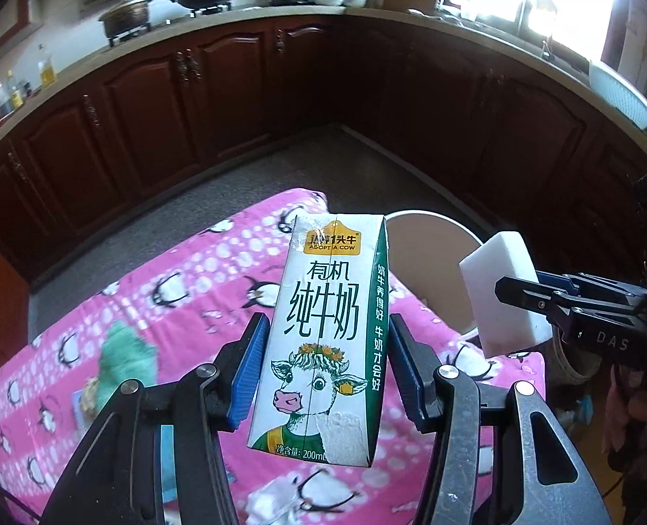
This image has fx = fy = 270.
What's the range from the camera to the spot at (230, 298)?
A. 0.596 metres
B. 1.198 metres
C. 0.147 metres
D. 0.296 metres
D
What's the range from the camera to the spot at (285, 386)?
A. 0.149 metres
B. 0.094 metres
B
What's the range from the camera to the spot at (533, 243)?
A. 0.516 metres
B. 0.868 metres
B
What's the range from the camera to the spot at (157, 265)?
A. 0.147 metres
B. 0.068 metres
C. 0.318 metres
C
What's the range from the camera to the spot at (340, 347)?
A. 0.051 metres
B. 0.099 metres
B
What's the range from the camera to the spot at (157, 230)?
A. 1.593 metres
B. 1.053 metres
B
